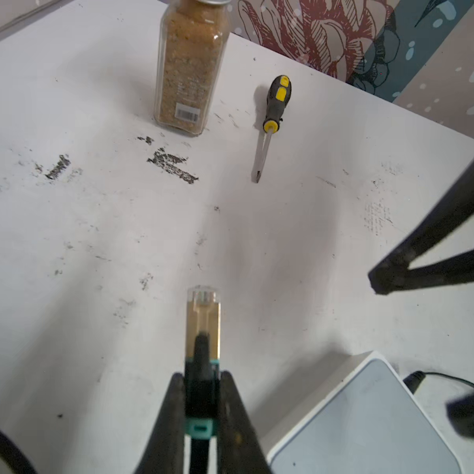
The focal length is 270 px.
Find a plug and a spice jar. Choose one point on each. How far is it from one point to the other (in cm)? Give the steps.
Plug: pixel (202, 316), depth ≈ 8.9 cm
Spice jar: pixel (192, 69), depth ≈ 21.3 cm
Offset in the image plane ≈ 14.8 cm
Depth offset = 21.3 − 8.9 = 12.4 cm
Straight-line distance = √(offset in the image plane² + depth offset²) = √(14.8² + 12.4²) = 19.3 cm
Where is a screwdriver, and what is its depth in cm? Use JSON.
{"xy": [271, 115], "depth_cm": 28.8}
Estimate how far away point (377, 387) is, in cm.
15.6
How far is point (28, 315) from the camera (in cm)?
15.7
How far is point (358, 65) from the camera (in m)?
0.443
